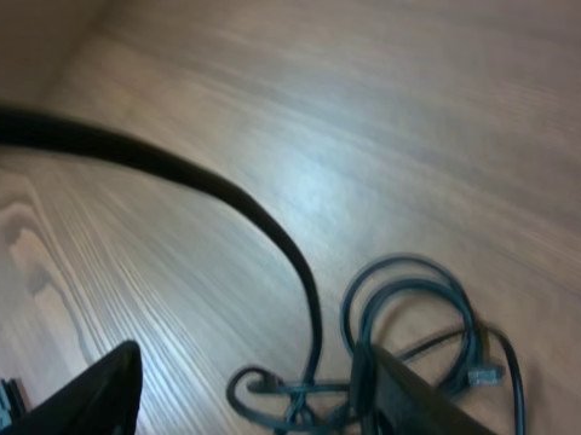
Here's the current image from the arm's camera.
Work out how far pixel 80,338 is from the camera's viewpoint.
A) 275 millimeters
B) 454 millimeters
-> B) 454 millimeters
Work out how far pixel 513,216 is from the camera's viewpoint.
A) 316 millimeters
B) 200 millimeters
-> A) 316 millimeters
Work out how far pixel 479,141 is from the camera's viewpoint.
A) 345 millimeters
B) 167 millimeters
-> A) 345 millimeters
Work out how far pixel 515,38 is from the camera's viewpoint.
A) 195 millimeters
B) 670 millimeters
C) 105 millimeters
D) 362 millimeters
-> D) 362 millimeters
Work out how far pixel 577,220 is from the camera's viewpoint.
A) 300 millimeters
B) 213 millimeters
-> A) 300 millimeters
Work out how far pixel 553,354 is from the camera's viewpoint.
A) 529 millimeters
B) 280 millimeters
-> B) 280 millimeters
